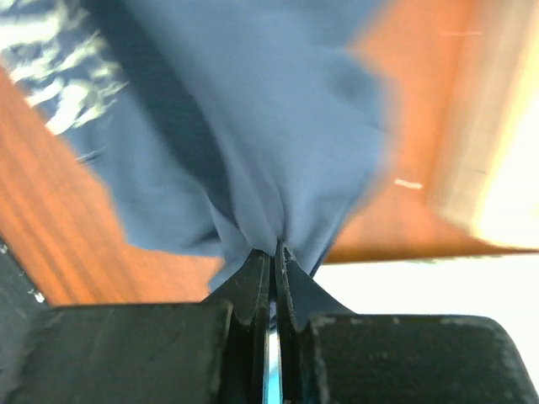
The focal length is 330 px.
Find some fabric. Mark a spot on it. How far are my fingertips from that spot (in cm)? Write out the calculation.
Where the fingertips would meet: pixel (273, 247), depth ≈ 14.9 cm
Fabric: pixel (238, 143), depth ≈ 20.3 cm
Forward = object depth − fingertip depth = 20.3 − 14.9 = 5.4 cm
Right of the fingertips ≈ -2.1 cm
Down from the fingertips ≈ -5.7 cm
Total distance = √(forward² + right² + down²) = √(5.4² + (-2.1)² + (-5.7)²) = 8.1 cm
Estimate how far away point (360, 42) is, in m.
0.200
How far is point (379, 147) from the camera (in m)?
0.228
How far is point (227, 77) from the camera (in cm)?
19.3
